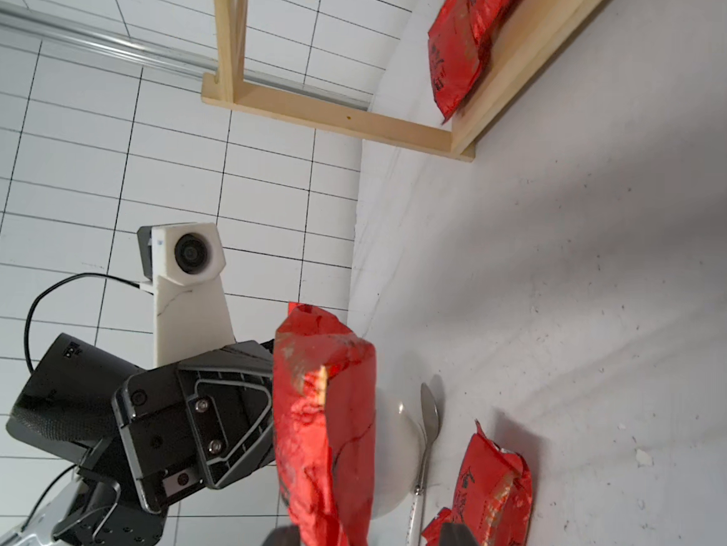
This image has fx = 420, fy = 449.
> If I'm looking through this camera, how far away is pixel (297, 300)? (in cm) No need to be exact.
82 cm
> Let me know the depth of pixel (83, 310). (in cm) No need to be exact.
71 cm
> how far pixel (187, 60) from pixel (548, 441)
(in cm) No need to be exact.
87 cm
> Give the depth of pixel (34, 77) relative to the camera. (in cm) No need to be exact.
78 cm
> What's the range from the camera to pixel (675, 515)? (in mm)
158 mm
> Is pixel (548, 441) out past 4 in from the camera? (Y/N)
Y
